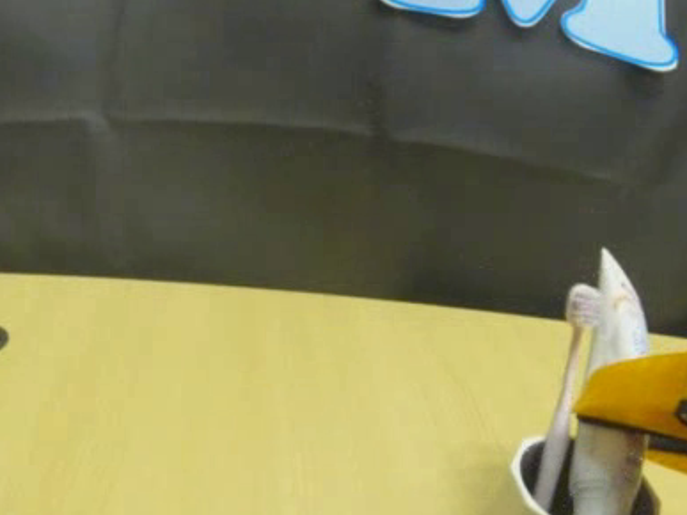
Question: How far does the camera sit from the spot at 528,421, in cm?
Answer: 49.5 centimeters.

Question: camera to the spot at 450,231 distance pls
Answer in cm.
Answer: 86.0 centimeters.

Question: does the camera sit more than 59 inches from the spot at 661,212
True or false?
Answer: False.

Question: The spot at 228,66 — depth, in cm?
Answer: 75.4 centimeters.

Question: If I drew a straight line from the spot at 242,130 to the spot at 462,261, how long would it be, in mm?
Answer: 395 millimeters.

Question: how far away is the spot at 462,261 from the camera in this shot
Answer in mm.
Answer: 874 millimeters.

